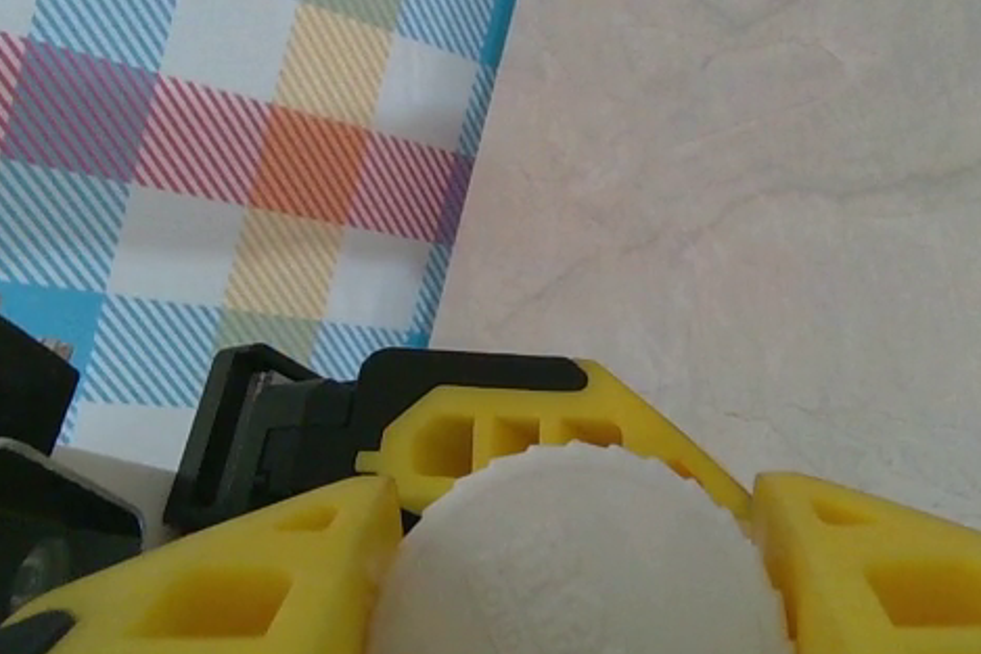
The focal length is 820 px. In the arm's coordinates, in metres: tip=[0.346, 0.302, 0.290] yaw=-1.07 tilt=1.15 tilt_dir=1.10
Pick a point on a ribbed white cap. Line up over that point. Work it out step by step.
Ribbed white cap: at (584, 617)
Going straight down, the gripper lands at: (566, 521)
Gap right in the image ≈ 0.013 m
Gap up in the image ≈ -0.009 m
Image right, in the arm's axes = (cos(yaw), sin(yaw)) = (cos(-1.07), sin(-1.07)) = (0.480, -0.877)
Image up, in the arm's axes = (-sin(yaw), cos(yaw)) = (0.877, 0.480)
Move = gap right × image right + gap up × image up = 0.013 × (0.480, -0.877) + (-0.009) × (0.877, 0.480) = (-0.002, -0.016) m
New position = tip + move = (0.346, 0.302) + (-0.002, -0.016) = (0.344, 0.286) m
Length of the move = √((-0.002)² + (-0.016)²) = 0.016 m
Lined up before the move (within 0.02 m)? 0.016 < 0.02, so yes
